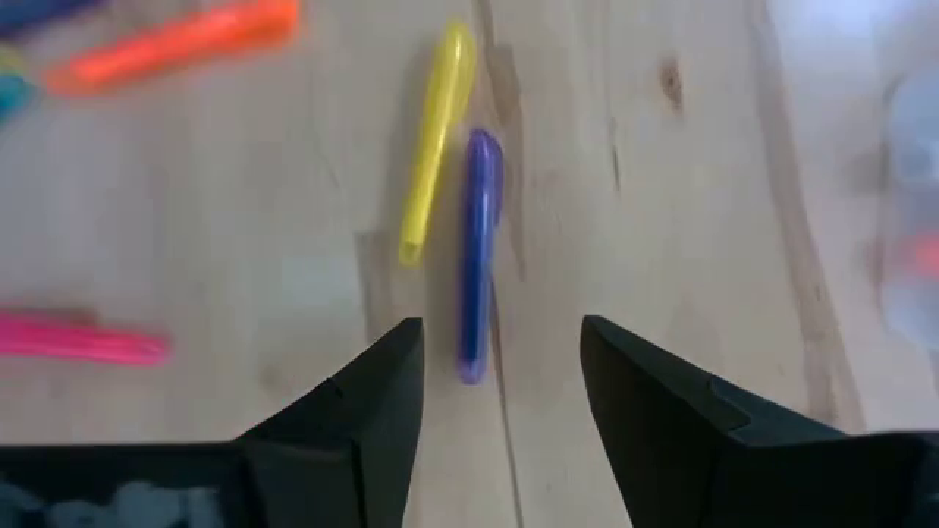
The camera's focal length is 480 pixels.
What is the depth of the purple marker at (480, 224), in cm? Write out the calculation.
Actual span ≈ 8.9 cm
Edges: (469, 385), (487, 133)
Span in pixels = sqrt((487 - 469)^2 + (385 - 133)^2) = 253 px
Depth = focal length * actual span / span in pixels = 480 * 8.9 / 253 = 16.9 cm
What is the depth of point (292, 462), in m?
0.04
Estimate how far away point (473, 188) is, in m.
0.17
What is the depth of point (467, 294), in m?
0.17
